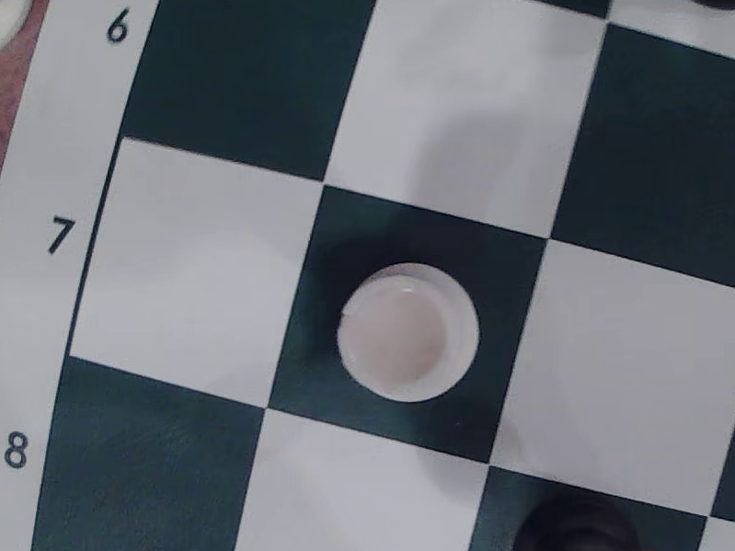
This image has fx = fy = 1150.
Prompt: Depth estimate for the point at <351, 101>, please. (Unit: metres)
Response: It's about 0.174 m away.

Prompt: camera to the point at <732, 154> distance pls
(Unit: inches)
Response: 6.6 in, roughly.

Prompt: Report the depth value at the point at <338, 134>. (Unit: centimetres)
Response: Around 17.4 cm.

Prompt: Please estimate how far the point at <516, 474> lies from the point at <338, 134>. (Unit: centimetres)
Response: I get 5.9 cm.

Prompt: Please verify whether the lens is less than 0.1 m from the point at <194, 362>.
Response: no

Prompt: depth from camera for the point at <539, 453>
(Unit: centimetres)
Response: That's 17.0 cm.

